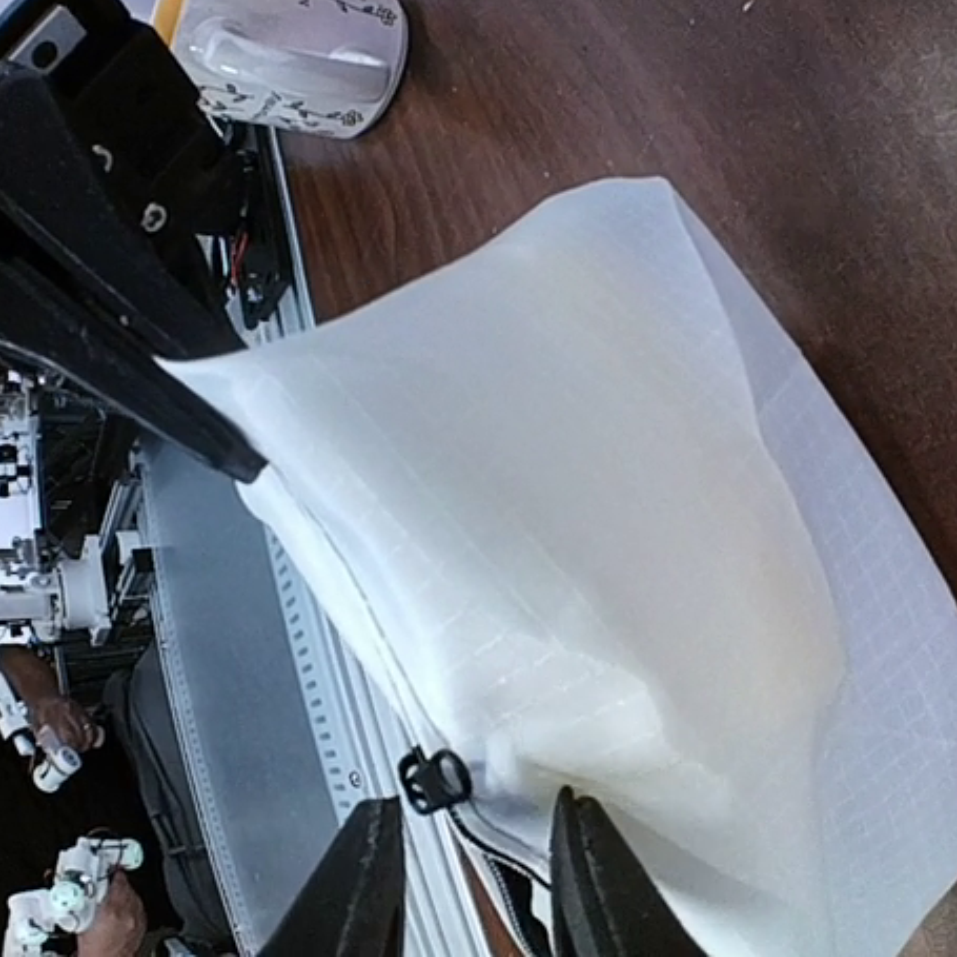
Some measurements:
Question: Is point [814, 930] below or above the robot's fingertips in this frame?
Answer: below

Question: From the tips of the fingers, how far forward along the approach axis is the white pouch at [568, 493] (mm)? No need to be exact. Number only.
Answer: 23

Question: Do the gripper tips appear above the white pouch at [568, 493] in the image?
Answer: no

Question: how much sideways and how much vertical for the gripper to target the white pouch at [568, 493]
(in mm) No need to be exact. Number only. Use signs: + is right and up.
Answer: +12, +43

